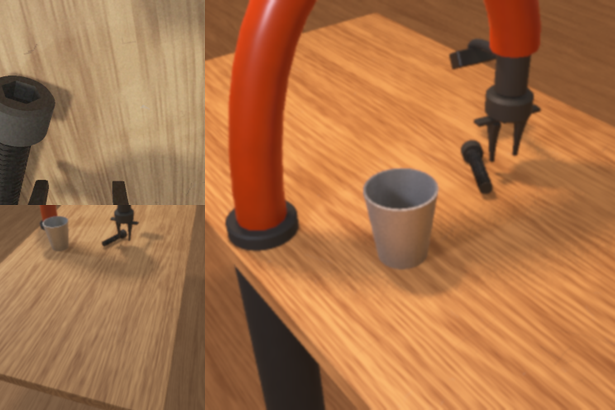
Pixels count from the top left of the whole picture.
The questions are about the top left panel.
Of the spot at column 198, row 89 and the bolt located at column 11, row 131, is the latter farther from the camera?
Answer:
no
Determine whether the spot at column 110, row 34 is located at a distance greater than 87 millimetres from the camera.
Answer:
yes
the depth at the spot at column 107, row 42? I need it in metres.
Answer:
Around 0.117 metres.
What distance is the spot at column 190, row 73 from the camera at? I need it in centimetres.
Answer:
I'd say 12.4 centimetres.
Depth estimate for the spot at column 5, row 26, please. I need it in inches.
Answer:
Estimated at 4.5 inches.
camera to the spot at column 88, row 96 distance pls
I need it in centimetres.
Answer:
The camera is 13.1 centimetres from the spot at column 88, row 96.
